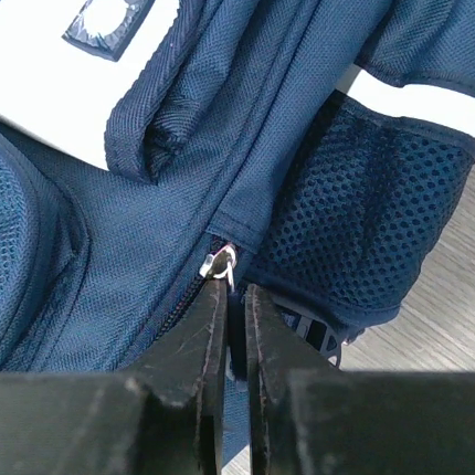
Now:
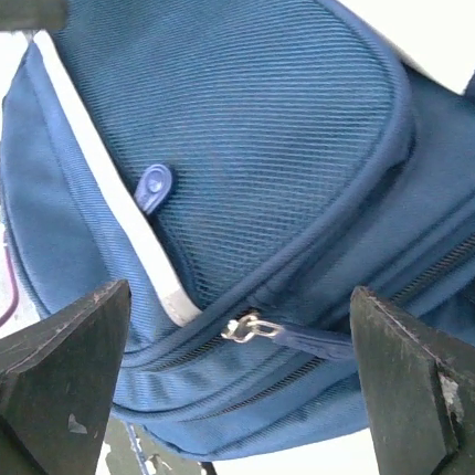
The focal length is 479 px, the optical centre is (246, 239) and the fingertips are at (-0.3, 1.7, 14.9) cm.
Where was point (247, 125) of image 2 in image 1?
out of view
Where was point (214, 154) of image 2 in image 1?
out of view
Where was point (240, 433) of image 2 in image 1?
out of view
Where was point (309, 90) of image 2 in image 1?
out of view
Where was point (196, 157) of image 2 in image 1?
out of view
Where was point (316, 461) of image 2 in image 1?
out of view
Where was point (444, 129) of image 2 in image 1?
[109, 210]
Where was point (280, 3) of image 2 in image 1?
out of view
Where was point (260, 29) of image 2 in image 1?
out of view
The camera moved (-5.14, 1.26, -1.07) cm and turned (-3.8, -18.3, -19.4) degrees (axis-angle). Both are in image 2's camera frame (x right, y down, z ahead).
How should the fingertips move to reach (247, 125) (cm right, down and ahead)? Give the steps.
In image 1: out of view, so can't triangulate
Depth by eye ≈ 16.7 cm
Right of the camera = (x - centre x) * depth / focal length = (247 - 246) * 16.7 / 479 = 0.0 cm
Down from the camera = (y - centre y) * depth / focal length = (125 - 239) * 16.7 / 479 = -4.0 cm
Offset = (right, down, depth) - fingertips = (0.0, -4.0, 16.7) - (-0.3, 1.7, 14.9) = (0.3, -5.7, 1.8) cm
Would closing now pinch that exact spot? no
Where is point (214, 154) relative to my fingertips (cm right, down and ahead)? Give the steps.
In image 1: out of view, so can't triangulate
Depth by eye ≈ 17.2 cm
Right of the camera = (x - centre x) * depth / focal length = (214 - 246) * 17.2 / 479 = -1.1 cm
Down from the camera = (y - centre y) * depth / focal length = (154 - 239) * 17.2 / 479 = -3.1 cm
Offset = (right, down, depth) - fingertips = (-1.1, -3.1, 17.2) - (-0.3, 1.7, 14.9) = (-0.8, -4.8, 2.3) cm
Would closing now pinch that exact spot? no
